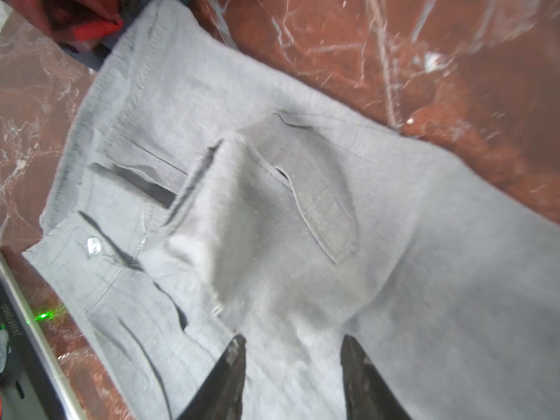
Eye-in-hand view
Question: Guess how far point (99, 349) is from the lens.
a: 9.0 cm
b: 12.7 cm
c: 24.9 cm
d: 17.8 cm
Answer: d

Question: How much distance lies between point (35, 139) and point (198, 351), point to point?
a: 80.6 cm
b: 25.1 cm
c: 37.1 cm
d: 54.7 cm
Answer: b

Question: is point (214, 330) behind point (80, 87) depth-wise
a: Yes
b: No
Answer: b

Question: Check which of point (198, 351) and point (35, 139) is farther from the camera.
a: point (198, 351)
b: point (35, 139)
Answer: b

